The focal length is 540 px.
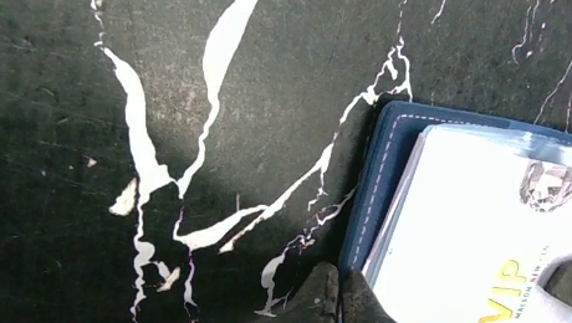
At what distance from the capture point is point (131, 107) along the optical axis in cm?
10.3

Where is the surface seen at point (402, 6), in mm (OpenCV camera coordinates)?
(28, -36, 127)

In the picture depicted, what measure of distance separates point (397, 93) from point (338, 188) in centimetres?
2.8

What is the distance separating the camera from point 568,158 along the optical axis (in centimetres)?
16.9

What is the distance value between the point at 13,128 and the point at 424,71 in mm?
94

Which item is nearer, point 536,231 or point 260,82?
point 260,82

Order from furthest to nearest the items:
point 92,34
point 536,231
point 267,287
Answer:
point 536,231
point 267,287
point 92,34

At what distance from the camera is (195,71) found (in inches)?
4.19

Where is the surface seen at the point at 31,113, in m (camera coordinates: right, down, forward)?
(-0.041, -0.008, 0.094)

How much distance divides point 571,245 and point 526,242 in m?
0.021

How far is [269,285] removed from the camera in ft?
0.457

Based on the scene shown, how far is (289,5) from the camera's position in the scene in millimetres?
112

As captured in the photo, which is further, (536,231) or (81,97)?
(536,231)

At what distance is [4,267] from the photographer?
0.332ft

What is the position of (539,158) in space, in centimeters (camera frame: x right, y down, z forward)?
(8.1, -0.1, 16.4)

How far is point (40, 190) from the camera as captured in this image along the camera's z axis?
99 millimetres

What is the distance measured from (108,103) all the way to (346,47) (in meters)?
0.053

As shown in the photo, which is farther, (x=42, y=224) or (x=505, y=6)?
(x=505, y=6)

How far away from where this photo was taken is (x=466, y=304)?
17.3 centimetres

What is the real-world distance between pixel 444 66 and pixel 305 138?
4.6cm

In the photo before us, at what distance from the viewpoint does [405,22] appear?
13.0 centimetres

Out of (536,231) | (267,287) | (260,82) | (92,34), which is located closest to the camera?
(92,34)

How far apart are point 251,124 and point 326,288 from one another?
40mm
